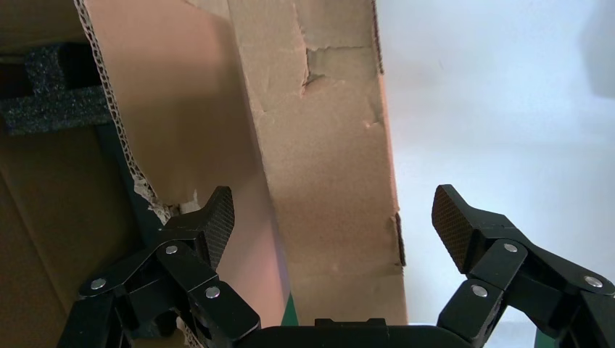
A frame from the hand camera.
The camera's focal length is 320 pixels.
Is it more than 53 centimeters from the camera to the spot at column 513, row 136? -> no
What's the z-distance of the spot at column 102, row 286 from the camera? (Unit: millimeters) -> about 92 millimeters
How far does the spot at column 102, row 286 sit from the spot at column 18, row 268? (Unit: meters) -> about 0.424 meters
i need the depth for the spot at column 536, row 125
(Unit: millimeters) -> about 345 millimeters
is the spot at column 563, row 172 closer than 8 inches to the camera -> no
